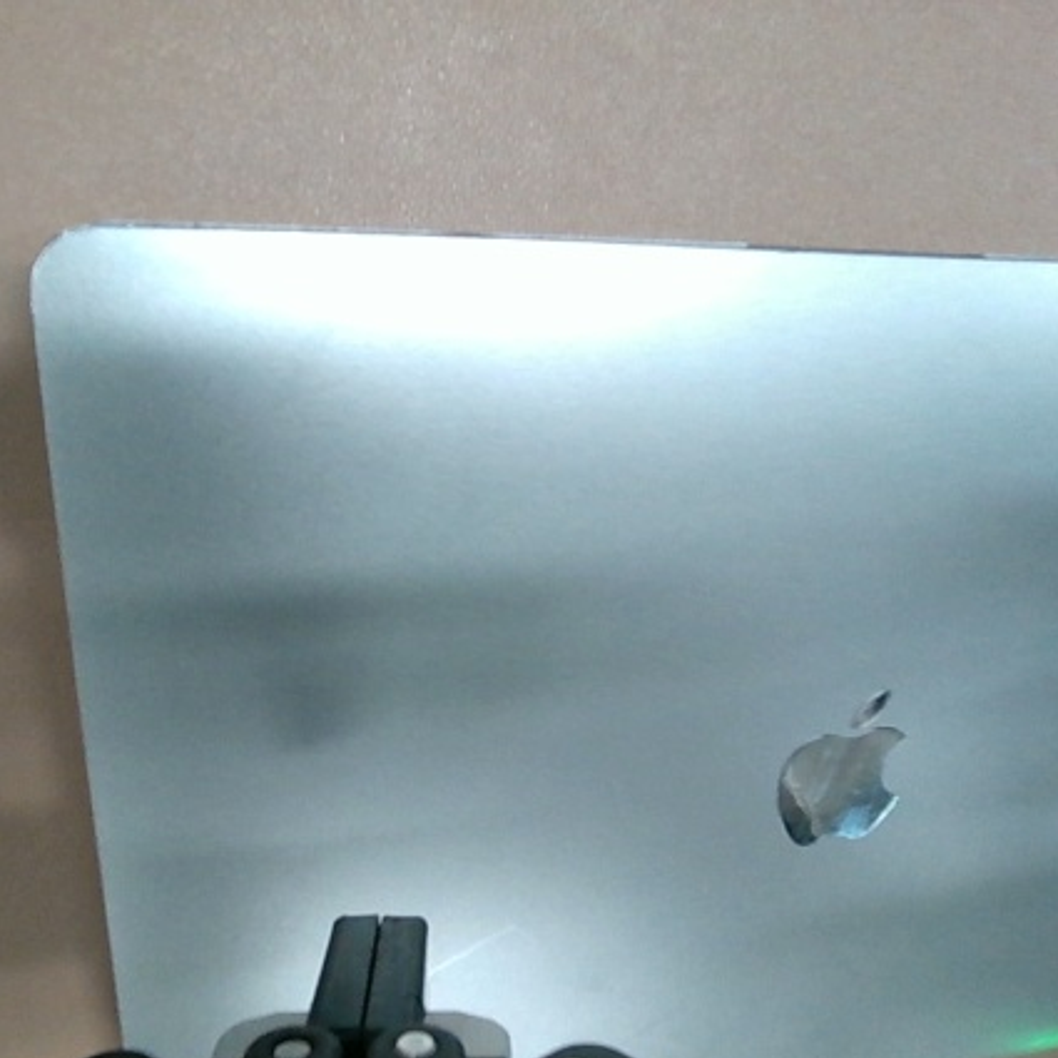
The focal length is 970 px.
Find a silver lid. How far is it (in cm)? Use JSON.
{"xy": [633, 648], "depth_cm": 20.1}
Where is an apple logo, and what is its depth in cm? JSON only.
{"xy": [845, 780], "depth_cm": 22.7}
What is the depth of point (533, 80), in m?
0.166
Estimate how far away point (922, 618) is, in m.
0.218
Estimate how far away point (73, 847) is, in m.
0.190
